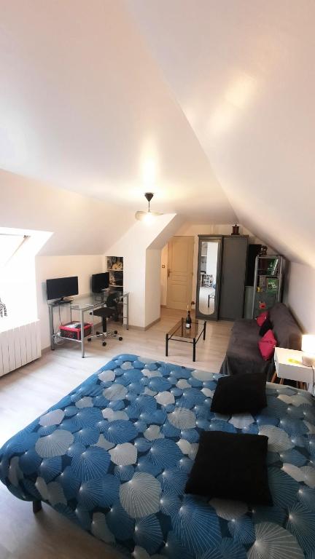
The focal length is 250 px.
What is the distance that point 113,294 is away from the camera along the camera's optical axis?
16.6 ft

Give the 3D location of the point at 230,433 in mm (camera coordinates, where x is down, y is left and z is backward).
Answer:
(977, -460, -1609)

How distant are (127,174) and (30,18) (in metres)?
1.50

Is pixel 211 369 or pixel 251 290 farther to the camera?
pixel 251 290

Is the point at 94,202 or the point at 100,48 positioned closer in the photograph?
the point at 100,48

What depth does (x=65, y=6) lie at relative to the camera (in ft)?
2.29

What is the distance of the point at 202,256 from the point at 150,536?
506cm

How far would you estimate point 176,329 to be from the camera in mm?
4297

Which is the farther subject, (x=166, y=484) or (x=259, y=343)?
(x=259, y=343)

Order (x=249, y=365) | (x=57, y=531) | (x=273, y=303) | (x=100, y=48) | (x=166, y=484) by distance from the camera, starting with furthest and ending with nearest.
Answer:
(x=273, y=303)
(x=249, y=365)
(x=57, y=531)
(x=166, y=484)
(x=100, y=48)

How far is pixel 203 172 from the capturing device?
211 cm

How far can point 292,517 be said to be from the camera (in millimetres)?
1201

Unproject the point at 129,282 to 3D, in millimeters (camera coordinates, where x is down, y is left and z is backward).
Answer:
(52, 576, -5215)

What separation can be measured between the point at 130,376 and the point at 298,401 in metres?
1.41

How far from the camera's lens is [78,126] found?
1.37 m

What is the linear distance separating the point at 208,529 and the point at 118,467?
21.3 inches

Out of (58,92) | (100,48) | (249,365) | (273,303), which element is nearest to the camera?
(100,48)

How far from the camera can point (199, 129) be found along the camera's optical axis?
1271 millimetres

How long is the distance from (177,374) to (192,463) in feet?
3.16

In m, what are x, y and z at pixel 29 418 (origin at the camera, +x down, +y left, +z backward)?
(1.41, 1.29, -2.57)

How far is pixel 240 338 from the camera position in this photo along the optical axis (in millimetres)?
3686

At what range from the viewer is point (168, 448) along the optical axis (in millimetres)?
1583

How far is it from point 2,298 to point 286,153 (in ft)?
14.0
